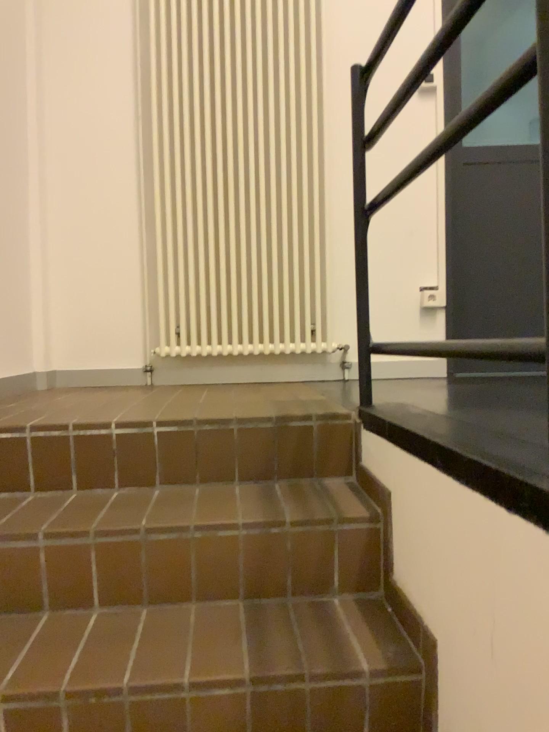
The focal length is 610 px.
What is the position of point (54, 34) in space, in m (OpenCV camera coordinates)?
(-0.98, -1.45, 2.73)

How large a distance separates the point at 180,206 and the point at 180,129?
336mm

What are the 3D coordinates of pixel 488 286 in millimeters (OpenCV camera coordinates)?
(986, -330, 2777)

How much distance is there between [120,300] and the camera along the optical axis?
2768 mm

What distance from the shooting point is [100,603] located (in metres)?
1.31

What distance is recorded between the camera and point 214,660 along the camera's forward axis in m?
1.10

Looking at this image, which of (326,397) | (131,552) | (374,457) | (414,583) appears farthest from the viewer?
(326,397)

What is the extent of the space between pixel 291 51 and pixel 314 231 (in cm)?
77

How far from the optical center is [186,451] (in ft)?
5.22

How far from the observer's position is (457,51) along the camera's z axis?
2.76 meters

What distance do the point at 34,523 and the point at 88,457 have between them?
265 mm

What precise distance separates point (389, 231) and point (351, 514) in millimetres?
1642

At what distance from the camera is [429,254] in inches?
106

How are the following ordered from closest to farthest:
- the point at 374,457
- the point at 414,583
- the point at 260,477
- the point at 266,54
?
1. the point at 414,583
2. the point at 374,457
3. the point at 260,477
4. the point at 266,54

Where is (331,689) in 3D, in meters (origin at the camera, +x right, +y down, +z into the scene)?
(0.10, 0.58, 1.06)

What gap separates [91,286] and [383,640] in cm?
211

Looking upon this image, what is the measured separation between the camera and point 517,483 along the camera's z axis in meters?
0.76

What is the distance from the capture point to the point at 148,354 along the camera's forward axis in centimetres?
277

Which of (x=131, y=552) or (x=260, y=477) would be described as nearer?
(x=131, y=552)

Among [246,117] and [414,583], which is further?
[246,117]

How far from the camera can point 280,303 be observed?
272 centimetres

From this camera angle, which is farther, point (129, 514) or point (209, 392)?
point (209, 392)

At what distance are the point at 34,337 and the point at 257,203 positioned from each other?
3.60ft
